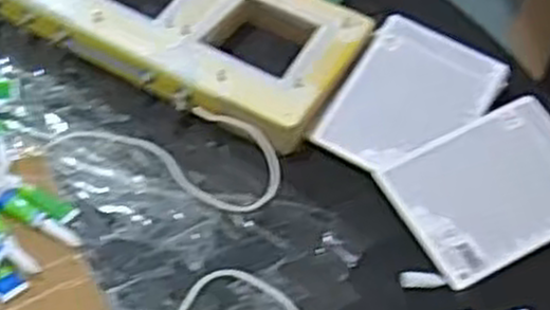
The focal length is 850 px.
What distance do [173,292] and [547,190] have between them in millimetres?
319

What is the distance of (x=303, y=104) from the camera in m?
0.728

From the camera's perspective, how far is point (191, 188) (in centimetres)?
70.4

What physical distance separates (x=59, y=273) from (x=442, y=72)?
1.248 ft

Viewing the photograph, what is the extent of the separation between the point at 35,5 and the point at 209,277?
312mm

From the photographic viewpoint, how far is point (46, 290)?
0.616 m

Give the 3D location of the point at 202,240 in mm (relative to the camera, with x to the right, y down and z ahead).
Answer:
(-58, 67, 672)

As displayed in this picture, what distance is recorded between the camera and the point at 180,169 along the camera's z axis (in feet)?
2.341

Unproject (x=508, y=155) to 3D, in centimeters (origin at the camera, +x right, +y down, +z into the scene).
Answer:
(19.3, -0.1, 73.5)

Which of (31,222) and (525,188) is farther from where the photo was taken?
(525,188)

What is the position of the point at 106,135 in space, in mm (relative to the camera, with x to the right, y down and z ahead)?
(-146, -16, 725)

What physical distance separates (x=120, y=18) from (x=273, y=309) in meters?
0.305

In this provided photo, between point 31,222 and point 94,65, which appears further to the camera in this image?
point 94,65

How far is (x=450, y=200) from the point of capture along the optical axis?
2.319 ft

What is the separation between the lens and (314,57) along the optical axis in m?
0.759

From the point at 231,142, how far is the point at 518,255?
24.8 centimetres

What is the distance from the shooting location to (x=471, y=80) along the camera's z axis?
77.2 centimetres

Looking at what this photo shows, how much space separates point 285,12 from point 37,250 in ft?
1.067

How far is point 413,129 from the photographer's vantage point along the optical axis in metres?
0.746

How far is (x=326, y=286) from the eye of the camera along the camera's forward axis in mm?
656
